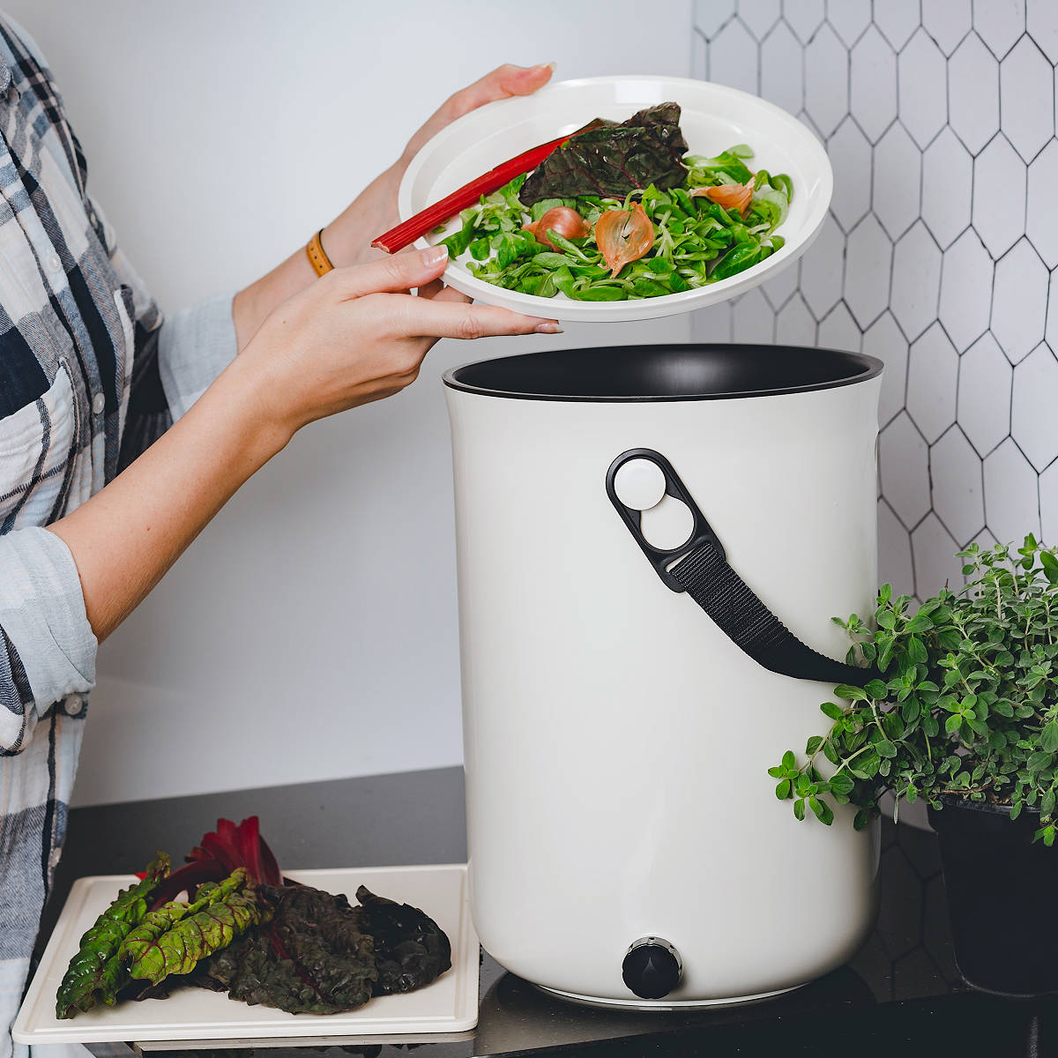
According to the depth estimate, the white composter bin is 88.0 cm from the camera.
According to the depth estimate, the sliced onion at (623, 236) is 96.0 cm from the camera.
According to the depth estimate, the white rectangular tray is 94.9 cm from the camera.
